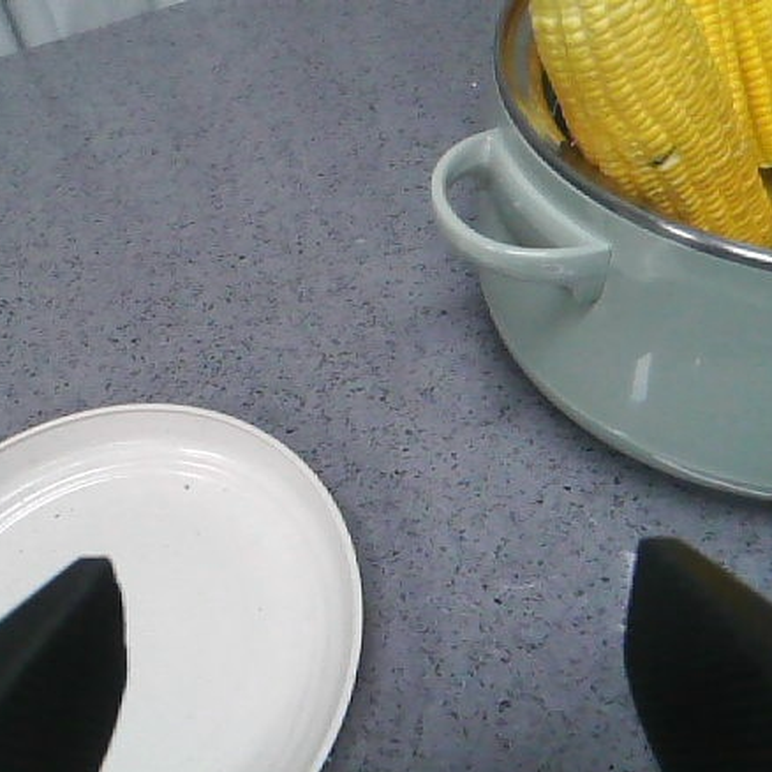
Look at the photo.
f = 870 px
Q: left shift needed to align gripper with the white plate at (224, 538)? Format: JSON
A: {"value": true}
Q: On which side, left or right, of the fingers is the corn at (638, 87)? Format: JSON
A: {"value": "right"}
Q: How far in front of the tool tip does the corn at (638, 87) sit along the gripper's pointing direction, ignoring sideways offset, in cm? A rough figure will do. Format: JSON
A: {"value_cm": 17}
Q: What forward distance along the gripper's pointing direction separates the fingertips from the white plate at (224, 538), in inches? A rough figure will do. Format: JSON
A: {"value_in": 8}
